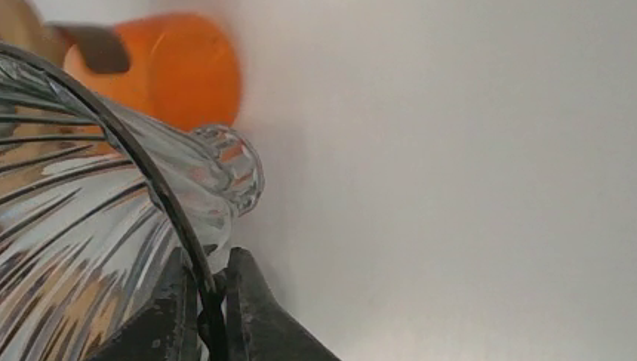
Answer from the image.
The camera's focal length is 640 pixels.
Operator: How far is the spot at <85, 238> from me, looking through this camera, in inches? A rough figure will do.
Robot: about 7 inches
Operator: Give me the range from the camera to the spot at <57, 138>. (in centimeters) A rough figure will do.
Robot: about 16 centimeters
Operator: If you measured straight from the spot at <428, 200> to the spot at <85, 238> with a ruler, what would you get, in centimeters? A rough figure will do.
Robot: about 19 centimeters
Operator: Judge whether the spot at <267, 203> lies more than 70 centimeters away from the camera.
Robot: no
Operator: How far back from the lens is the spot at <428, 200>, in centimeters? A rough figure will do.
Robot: about 32 centimeters
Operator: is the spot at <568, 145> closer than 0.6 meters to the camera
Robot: yes
